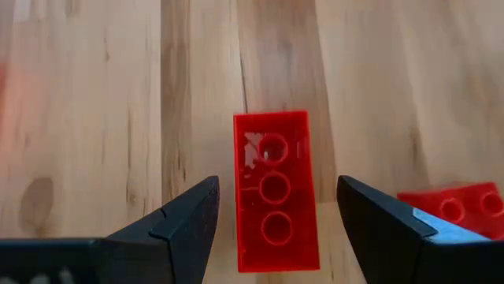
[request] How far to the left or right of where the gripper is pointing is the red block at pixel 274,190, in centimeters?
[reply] 0.3 centimetres left
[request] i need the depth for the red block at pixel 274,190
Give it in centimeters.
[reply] 10.4 centimetres
